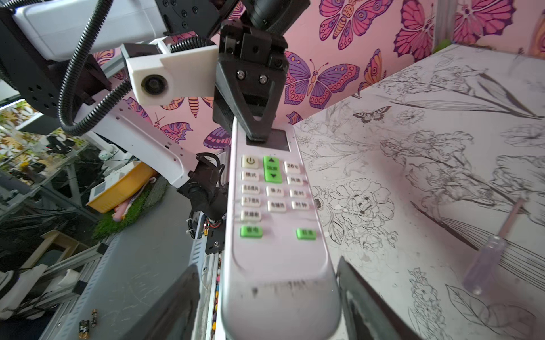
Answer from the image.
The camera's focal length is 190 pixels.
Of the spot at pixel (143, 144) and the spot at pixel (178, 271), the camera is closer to the spot at pixel (143, 144).
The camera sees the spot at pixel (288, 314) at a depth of 7.7 cm.
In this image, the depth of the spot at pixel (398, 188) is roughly 34.3 cm.
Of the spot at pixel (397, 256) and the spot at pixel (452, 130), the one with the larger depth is the spot at pixel (452, 130).
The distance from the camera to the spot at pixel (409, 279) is 25.4 cm.
